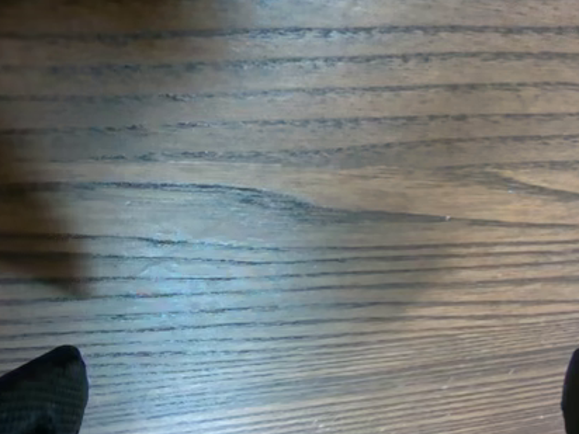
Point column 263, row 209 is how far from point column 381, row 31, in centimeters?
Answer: Straight line: 4.8 centimeters.
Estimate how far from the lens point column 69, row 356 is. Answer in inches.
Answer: I'd estimate 3.8 inches.
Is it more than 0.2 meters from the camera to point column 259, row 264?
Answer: nope
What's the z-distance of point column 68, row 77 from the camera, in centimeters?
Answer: It's about 8.6 centimeters away.
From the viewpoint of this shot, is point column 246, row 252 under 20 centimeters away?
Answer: yep
